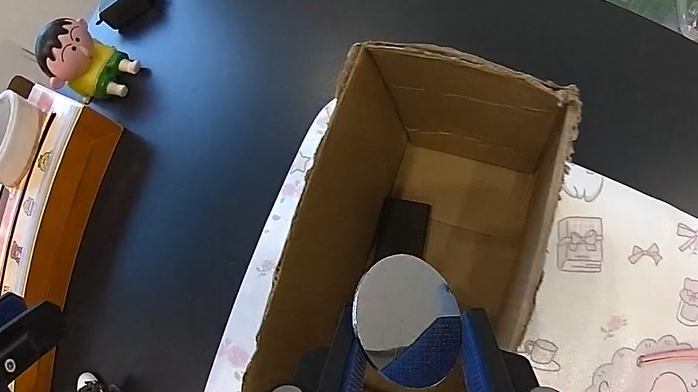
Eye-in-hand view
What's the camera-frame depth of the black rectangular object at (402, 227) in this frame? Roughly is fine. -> Roughly 29 centimetres.
